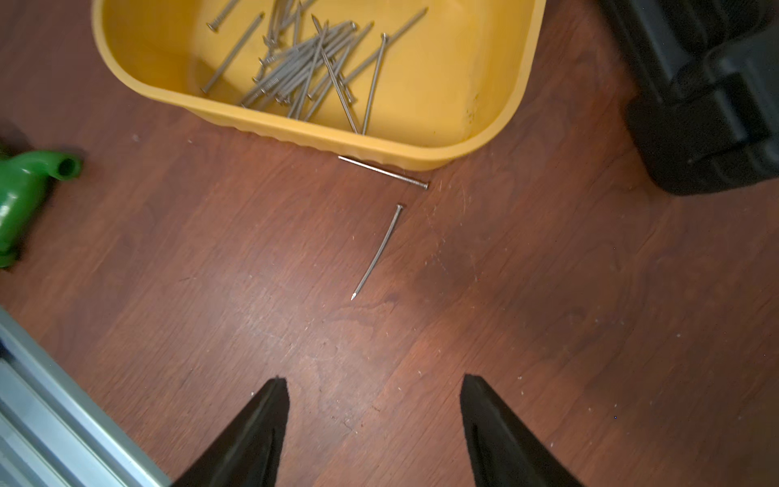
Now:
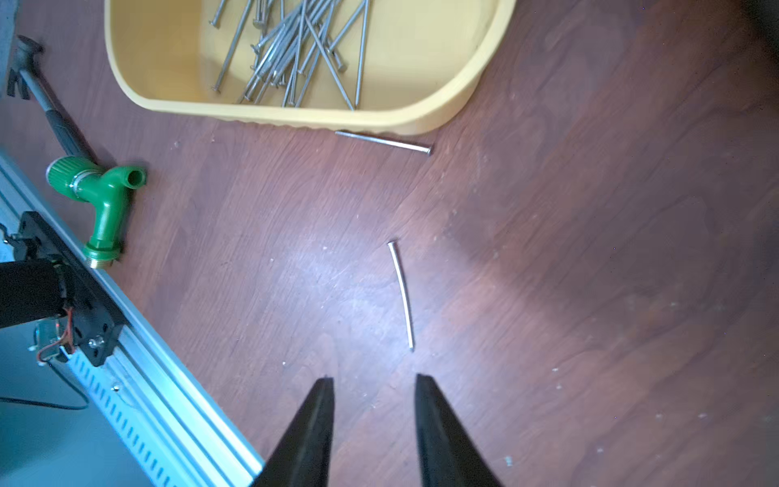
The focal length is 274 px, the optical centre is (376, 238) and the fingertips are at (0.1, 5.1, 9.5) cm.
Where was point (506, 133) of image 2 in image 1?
[486, 181]
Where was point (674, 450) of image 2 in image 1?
[600, 435]
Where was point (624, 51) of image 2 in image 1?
[563, 138]
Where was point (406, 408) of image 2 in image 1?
[389, 429]
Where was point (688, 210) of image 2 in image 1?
[603, 252]
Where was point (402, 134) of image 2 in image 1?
[403, 169]
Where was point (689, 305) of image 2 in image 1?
[605, 321]
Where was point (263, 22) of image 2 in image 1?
[274, 42]
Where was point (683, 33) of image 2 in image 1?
[596, 134]
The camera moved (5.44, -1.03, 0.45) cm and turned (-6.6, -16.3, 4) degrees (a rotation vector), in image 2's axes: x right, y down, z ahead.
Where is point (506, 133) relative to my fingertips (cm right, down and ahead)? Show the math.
Same point in image 1: (486, 181)
Lens distortion: small
Without the rotation = (486, 181) rotated by (6.6, 16.3, -4) degrees = (591, 121)
Parallax in x = 591 − 506 = 85 px
Pixels from centre = 591 − 376 = 215 px
Depth = (focal length × move right − pixels from centre × move ahead) / parallax = (274 × 5.44 − 215 × 0.45) / 85 = (1490.56 − 96.75) / 85 = 1393.81 / 85 = 16.4 cm
Right of the camera ≈ 7.9 cm
Down from the camera ≈ -5.9 cm
Offset = (right, down, depth) − fingertips = (7.9, -5.9, 16.4) − (0.1, 5.1, 9.5) = (7.8, -11.0, 6.9) cm
Between the fingers? no
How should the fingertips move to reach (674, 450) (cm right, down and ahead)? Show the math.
Same point in image 1: (600, 435)
Lens distortion: small
Without the rotation = (600, 435) rotated by (6.6, 16.3, -4) degrees = (762, 426)
Parallax in x = 762 − 674 = 88 px
Pixels from centre = 762 − 376 = 386 px
Depth = (focal length × move right − pixels from centre × move ahead) / parallax = (274 × 5.44 − 386 × 0.45) / 88 = (1490.56 − 173.7) / 88 = 1316.86 / 88 = 15.0 cm
Right of the camera ≈ 16.4 cm
Down from the camera ≈ 10.8 cm
Offset = (right, down, depth) − fingertips = (16.4, 10.8, 15.0) − (0.1, 5.1, 9.5) = (16.3, 5.7, 5.5) cm
Between the fingers? no
